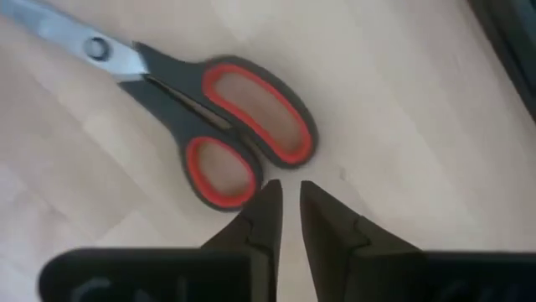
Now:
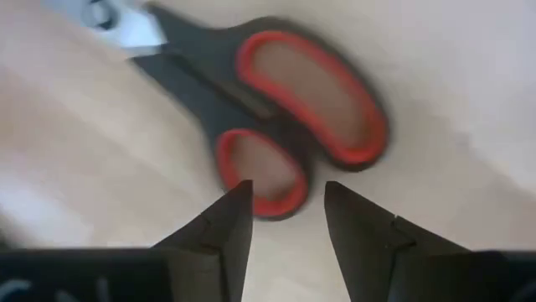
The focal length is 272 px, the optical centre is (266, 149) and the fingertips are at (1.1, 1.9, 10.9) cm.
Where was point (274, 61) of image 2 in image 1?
[230, 87]
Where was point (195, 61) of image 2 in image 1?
[170, 86]
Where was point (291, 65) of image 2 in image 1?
[241, 92]
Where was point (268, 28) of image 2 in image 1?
[227, 63]
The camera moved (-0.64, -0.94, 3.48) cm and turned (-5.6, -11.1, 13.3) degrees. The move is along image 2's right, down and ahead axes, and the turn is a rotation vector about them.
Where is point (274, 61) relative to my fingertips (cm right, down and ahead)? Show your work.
Match in image 1: (230, 87)
Lens distortion: small
Corrected for the turn = (230, 87) rotated by (5.6, 11.1, -13.3) degrees = (266, 63)
Parallax in x = 266 − 274 = -8 px, too small to triangulate
Estimated depth ≈ 10.5 cm
Right of the camera = (x − centre x) × depth / focal length = (274 − 266) × 10.5 / 272 = 0.3 cm
Down from the camera = (y − centre y) × depth / focal length = (61 − 149) × 10.5 / 272 = -3.4 cm
Offset = (right, down, depth) − fingertips = (0.3, -3.4, 10.5) − (1.1, 1.9, 10.9) = (-0.8, -5.3, -0.4) cm
Would closing now pinch that exact spot? no
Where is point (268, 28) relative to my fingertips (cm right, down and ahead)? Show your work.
Match in image 1: (227, 63)
Lens distortion: small
Corrected for the turn = (227, 63) rotated by (5.6, 11.1, -13.3) degrees = (257, 40)
Parallax in y = 40 − 28 = 12 px
Pixels from centre = 40 − 149 = -109 px
Depth = (focal length × move down − pixels from centre × move ahead) / parallax = (272 × (-0.94) − (-109) × 3.48) / 12 = (-255.68 − (-379.32)) / 12 = 123.64 / 12 = 10.3 cm
Right of the camera = (x − centre x) × depth / focal length = (268 − 266) × 10.3 / 272 = 0.1 cm
Down from the camera = (y − centre y) × depth / focal length = (28 − 149) × 10.3 / 272 = -4.6 cm
Offset = (right, down, depth) − fingertips = (0.1, -4.6, 10.3) − (1.1, 1.9, 10.9) = (-1.0, -6.5, -0.6) cm
Would closing now pinch that exact spot? no
